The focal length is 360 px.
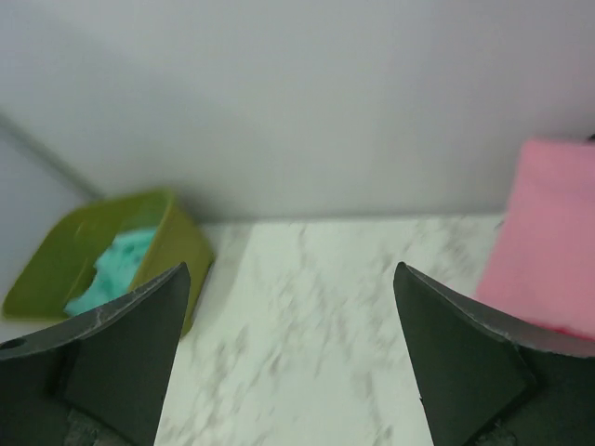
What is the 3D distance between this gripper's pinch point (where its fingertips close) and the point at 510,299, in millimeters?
291

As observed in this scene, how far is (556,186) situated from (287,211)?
0.442 metres

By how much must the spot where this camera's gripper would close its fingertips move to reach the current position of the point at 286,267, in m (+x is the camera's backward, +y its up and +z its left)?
(-0.506, -0.057, 0.014)

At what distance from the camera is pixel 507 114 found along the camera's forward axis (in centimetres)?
40.7

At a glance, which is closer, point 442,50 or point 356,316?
point 442,50

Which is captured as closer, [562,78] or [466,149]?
[562,78]

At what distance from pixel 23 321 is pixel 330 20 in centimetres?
73.2

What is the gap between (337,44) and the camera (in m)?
0.397

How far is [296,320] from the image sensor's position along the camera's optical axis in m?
0.580

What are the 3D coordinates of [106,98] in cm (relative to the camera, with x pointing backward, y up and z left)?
(-58.7, 20.5, 30.9)

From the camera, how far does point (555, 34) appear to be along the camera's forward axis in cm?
32.8

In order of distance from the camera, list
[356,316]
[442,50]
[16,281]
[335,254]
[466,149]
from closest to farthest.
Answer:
[442,50], [466,149], [356,316], [335,254], [16,281]

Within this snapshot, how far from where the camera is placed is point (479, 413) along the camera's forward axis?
8.3 centimetres

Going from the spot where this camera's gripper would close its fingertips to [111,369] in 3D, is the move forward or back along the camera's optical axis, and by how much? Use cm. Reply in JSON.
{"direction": "back", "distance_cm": 6.2}

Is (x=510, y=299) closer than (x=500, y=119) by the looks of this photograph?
Yes

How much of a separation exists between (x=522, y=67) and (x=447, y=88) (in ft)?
0.235

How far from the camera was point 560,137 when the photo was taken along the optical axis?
1.348 ft

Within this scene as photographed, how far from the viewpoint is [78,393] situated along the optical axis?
0.074 metres

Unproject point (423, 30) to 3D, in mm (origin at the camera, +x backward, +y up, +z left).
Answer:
(-358, 193, -127)

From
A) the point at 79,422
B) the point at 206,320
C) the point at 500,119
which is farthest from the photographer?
the point at 206,320

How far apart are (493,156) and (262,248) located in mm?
426

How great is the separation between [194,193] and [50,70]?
0.317m

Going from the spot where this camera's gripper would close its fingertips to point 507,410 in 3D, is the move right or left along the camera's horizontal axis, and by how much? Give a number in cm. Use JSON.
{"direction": "right", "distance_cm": 4.4}

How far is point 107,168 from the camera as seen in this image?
0.779 metres

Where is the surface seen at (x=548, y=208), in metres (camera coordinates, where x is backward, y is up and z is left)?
(-0.365, 0.016, -0.257)

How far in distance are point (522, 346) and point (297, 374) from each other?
49.8 cm

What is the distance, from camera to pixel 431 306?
4.33 inches
